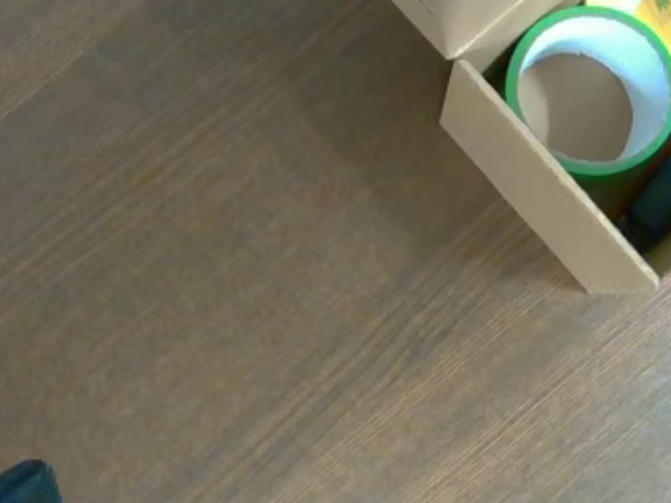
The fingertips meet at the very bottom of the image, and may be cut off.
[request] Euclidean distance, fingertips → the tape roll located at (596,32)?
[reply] About 0.323 m
